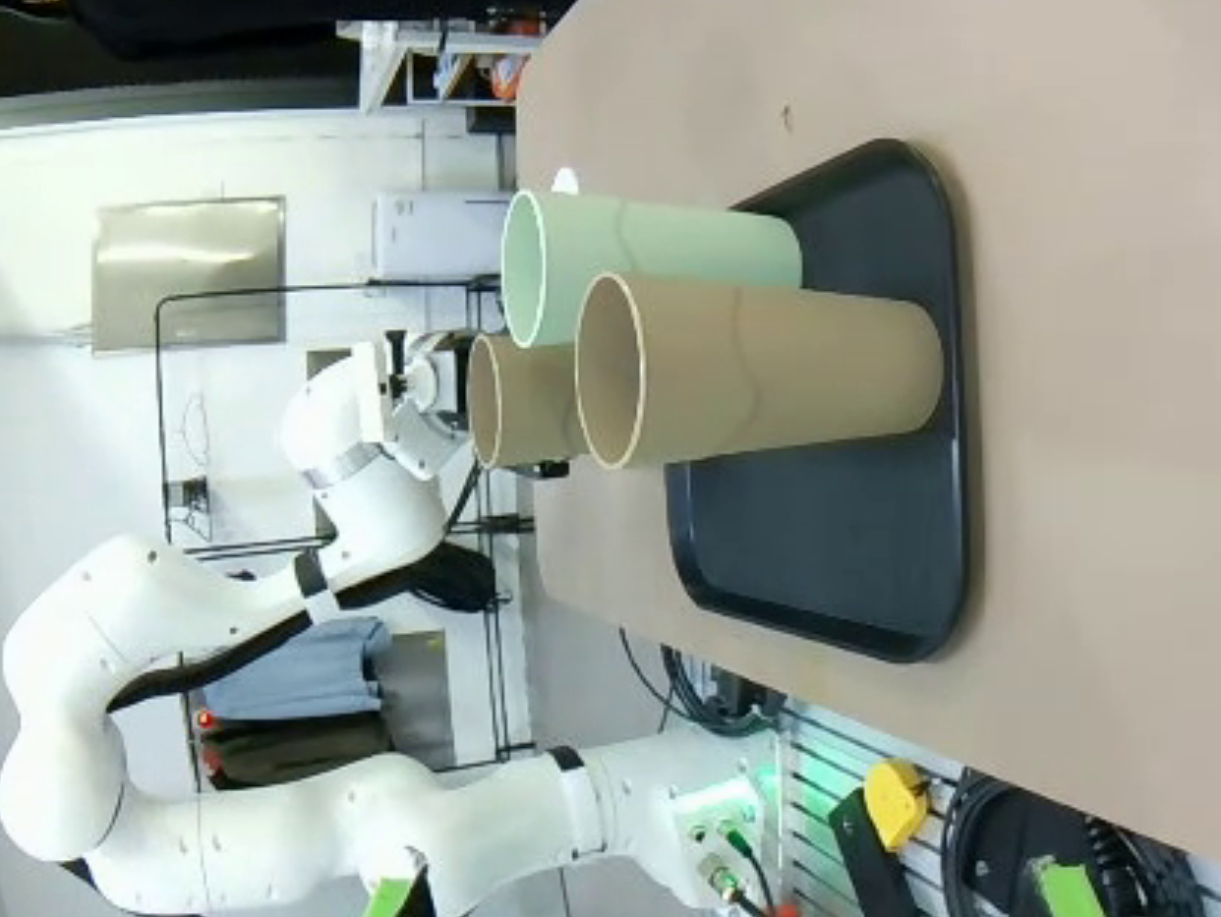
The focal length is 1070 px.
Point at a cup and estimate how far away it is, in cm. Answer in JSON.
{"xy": [561, 243], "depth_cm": 52.2}
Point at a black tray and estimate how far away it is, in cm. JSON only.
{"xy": [836, 541], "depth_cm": 60.2}
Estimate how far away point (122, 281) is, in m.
3.684
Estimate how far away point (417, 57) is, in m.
3.270
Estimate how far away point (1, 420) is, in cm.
360.2
